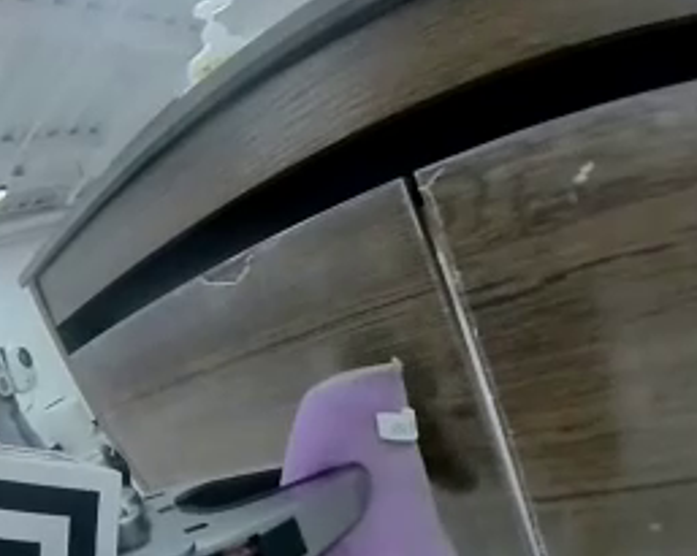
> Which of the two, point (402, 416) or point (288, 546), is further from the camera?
point (402, 416)
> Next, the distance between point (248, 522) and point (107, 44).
3667 millimetres
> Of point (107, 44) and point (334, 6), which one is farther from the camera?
point (107, 44)
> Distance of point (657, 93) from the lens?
140 millimetres
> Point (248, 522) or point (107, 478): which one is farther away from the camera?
point (248, 522)
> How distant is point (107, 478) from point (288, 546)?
81 millimetres
